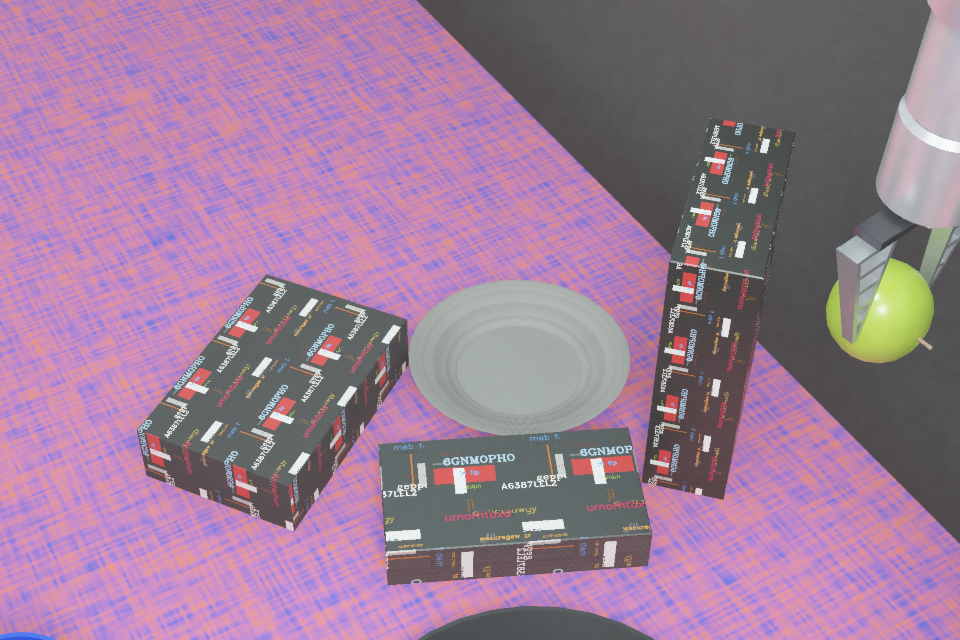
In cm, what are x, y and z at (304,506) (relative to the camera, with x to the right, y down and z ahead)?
(-12.2, 12.9, 107.2)

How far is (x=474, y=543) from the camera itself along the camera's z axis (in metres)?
1.02

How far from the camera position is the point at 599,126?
1.56m

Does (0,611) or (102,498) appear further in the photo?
(102,498)

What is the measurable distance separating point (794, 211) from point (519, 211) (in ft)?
0.76

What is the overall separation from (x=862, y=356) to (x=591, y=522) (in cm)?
21.6

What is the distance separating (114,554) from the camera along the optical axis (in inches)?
41.48

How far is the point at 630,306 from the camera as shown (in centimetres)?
123.7

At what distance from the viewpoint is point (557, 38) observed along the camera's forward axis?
5.158 ft

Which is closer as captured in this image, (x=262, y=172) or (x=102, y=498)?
(x=102, y=498)

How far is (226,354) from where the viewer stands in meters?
1.12

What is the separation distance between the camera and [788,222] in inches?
52.04

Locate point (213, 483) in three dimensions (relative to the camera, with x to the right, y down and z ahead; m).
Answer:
(-0.185, 0.114, 1.072)

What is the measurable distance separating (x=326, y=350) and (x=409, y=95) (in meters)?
0.39

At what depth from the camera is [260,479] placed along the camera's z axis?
1044 millimetres

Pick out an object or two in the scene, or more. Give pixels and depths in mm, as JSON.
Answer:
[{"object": "box", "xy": [275, 401], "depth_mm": 1090}]

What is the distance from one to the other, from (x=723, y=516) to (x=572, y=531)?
12.3 centimetres
